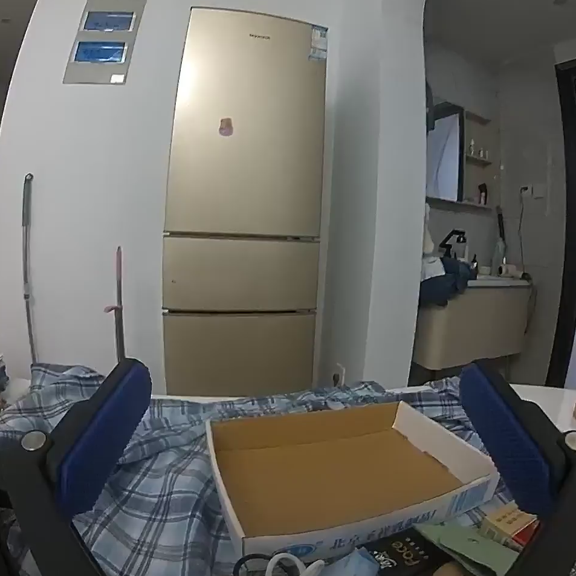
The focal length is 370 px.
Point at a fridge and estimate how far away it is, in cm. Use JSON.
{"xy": [240, 245], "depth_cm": 119.7}
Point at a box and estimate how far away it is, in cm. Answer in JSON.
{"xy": [328, 482], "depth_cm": 31.7}
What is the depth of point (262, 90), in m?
1.18
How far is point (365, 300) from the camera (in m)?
1.49
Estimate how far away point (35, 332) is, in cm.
138.0
